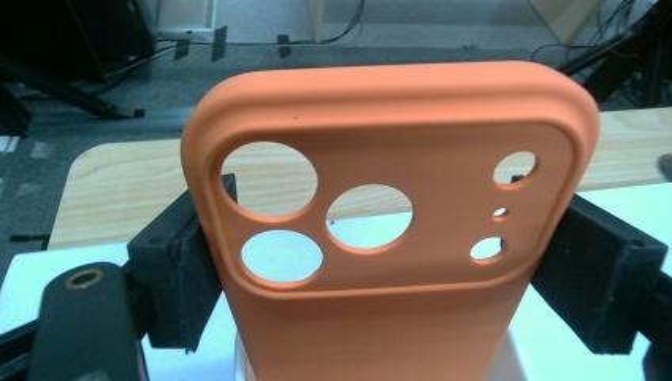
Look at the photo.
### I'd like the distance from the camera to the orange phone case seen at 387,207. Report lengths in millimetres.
283 mm

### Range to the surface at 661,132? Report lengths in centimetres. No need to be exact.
36 cm

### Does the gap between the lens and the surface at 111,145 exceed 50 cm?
no

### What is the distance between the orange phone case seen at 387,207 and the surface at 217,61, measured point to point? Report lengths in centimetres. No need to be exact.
129 cm

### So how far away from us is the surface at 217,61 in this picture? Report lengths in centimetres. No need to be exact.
135 cm

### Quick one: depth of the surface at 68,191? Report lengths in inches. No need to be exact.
10 in

